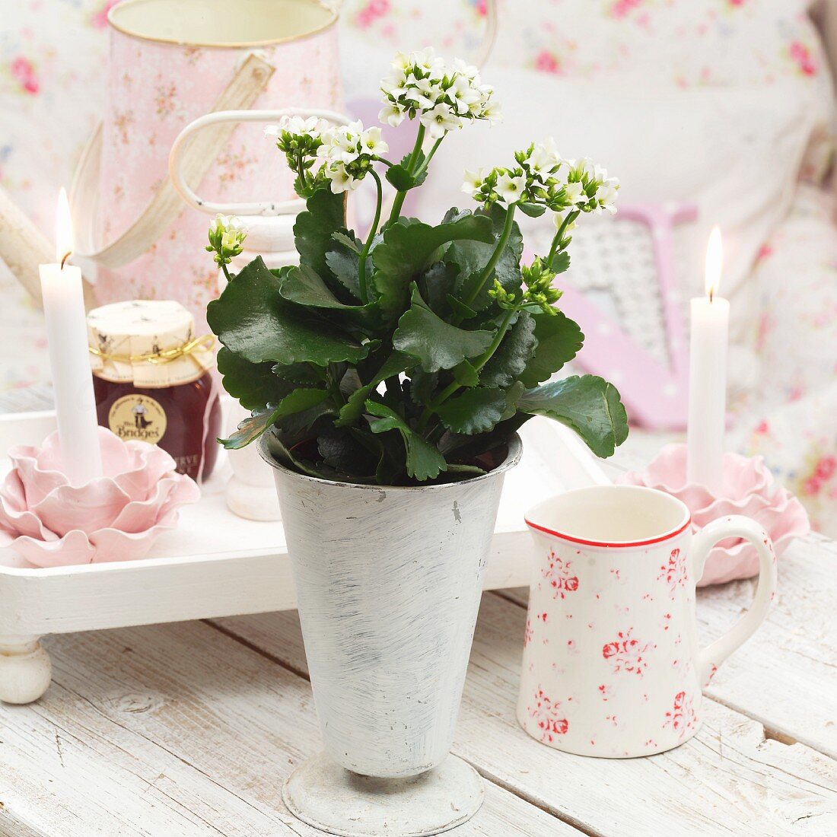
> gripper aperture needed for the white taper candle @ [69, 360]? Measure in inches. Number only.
0.7
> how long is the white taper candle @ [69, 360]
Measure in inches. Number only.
5.7
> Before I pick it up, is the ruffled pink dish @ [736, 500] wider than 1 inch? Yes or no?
yes
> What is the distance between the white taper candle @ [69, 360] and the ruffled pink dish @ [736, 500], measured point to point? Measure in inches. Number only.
14.8
